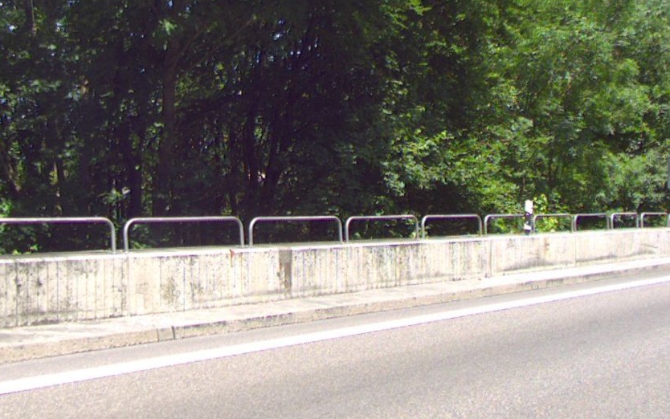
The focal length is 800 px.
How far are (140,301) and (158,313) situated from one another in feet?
0.83

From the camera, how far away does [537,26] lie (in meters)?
28.0

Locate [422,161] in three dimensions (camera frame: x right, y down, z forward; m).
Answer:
(2.13, -1.19, 21.27)

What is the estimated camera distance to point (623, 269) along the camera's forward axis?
1836 centimetres

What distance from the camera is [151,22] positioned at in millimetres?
17533

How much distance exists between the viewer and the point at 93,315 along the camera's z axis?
8.49 meters

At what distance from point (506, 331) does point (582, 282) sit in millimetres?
6931

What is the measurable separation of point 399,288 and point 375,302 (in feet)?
4.59

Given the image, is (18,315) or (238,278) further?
(238,278)

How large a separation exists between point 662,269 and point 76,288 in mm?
15122

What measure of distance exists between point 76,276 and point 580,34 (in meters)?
22.3

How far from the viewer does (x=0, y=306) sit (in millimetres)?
7571

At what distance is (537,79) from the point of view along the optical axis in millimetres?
27655

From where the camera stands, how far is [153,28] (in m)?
15.0

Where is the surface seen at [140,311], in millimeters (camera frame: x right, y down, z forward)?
(-2239, 1140, 9016)

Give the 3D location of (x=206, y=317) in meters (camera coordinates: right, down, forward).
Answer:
(-1.45, 1.19, 8.99)

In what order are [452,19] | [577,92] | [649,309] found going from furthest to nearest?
[577,92]
[452,19]
[649,309]

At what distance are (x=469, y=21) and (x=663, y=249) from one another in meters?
7.50

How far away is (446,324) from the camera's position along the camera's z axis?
1018cm

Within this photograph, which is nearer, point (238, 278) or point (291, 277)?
point (238, 278)

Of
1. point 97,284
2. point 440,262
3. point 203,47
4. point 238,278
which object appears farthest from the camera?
point 203,47

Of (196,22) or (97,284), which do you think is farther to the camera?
(196,22)

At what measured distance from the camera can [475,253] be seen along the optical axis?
1508cm
